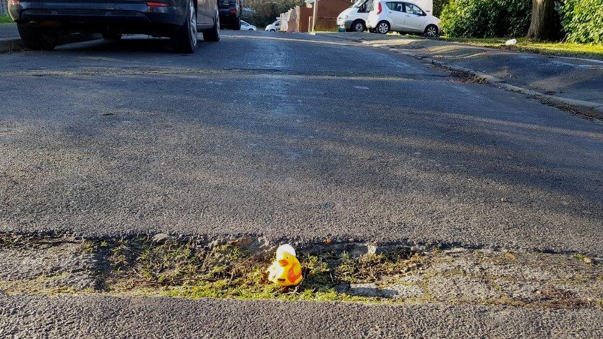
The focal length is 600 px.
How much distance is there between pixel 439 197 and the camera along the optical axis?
3.18 m

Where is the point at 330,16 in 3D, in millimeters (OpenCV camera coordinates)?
(2125, -11092, 43344)

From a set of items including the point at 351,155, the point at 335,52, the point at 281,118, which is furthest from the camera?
the point at 335,52

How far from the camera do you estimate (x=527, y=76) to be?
8.57 metres

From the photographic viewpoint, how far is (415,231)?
8.78 feet

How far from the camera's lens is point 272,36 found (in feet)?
59.2

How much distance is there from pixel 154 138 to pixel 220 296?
221 centimetres

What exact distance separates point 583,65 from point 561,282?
7.37 m

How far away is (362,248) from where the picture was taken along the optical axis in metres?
2.51

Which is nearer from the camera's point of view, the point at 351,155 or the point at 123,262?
the point at 123,262

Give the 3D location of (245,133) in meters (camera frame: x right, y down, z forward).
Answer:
(-0.41, -0.26, 4.34)

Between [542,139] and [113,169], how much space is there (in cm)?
328

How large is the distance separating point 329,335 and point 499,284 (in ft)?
2.50

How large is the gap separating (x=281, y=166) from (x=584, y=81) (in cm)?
562

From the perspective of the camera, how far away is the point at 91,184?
3.09 meters

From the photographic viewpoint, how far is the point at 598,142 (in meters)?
4.76

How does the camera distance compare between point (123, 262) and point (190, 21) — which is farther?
point (190, 21)

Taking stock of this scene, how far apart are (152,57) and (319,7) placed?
3656 cm

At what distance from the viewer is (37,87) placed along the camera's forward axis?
228 inches

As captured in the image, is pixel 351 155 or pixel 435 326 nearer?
pixel 435 326

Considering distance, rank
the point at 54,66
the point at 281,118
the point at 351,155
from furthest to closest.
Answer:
the point at 54,66, the point at 281,118, the point at 351,155

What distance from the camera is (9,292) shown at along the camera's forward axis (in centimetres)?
202

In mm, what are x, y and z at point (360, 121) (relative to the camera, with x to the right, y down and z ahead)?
(490, -395, 4973)
